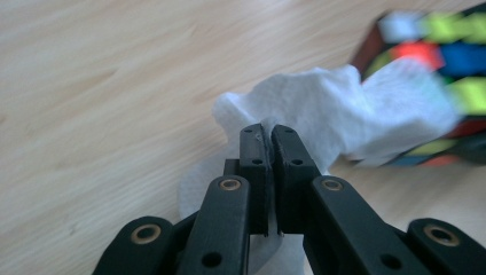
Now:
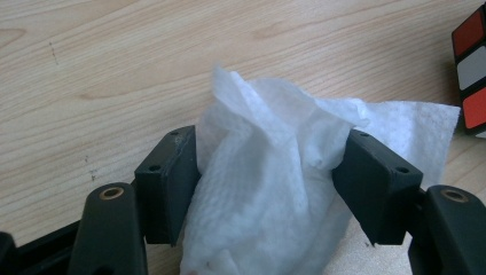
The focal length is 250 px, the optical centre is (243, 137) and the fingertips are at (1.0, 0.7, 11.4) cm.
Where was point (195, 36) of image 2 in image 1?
[148, 105]
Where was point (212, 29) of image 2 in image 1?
[161, 98]
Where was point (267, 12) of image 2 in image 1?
[203, 80]
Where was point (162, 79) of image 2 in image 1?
[125, 143]
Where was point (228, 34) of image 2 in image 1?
[174, 102]
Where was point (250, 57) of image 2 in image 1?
[192, 118]
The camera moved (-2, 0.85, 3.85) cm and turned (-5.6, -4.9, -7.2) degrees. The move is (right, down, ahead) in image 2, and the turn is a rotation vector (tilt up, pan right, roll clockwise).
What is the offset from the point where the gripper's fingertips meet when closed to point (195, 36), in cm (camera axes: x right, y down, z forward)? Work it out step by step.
In image 1: (148, 105)
Lens distortion: small
Without the rotation = (148, 105) rotated by (5.6, 4.9, 7.2) degrees = (176, 71)
Shift in y = 71 - 36 = 35 px
Pixels from centre = 71 - 137 = -66 px
Depth = (focal length * move down - pixels from centre * move ahead) / shift = (250 * 0.85 - (-66) * 3.85) / 35 = (212.5 - (-254.1)) / 35 = 466.6 / 35 = 13.3 cm
Right of the camera = (x - centre x) * depth / focal length = (195 - 243) * 13.3 / 250 = -2.6 cm
Down from the camera = (y - centre y) * depth / focal length = (36 - 137) * 13.3 / 250 = -5.4 cm
Offset = (right, down, depth) - fingertips = (-2.6, -5.4, 13.3) - (1.0, 0.7, 11.4) = (-3.6, -6.1, 1.9) cm
Would the fingertips close on that exact spot? no
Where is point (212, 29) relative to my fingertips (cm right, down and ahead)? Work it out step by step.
In image 1: (161, 98)
Lens distortion: small
Without the rotation = (161, 98) rotated by (5.6, 4.9, 7.2) degrees = (190, 65)
Shift in y = 65 - 29 = 36 px
Pixels from centre = 65 - 137 = -72 px
Depth = (focal length * move down - pixels from centre * move ahead) / shift = (250 * 0.85 - (-72) * 3.85) / 36 = (212.5 - (-277.2)) / 36 = 489.7 / 36 = 13.6 cm
Right of the camera = (x - centre x) * depth / focal length = (212 - 243) * 13.6 / 250 = -1.7 cm
Down from the camera = (y - centre y) * depth / focal length = (29 - 137) * 13.6 / 250 = -5.9 cm
Offset = (right, down, depth) - fingertips = (-1.7, -5.9, 13.6) - (1.0, 0.7, 11.4) = (-2.7, -6.6, 2.2) cm
Would the fingertips close on that exact spot? no
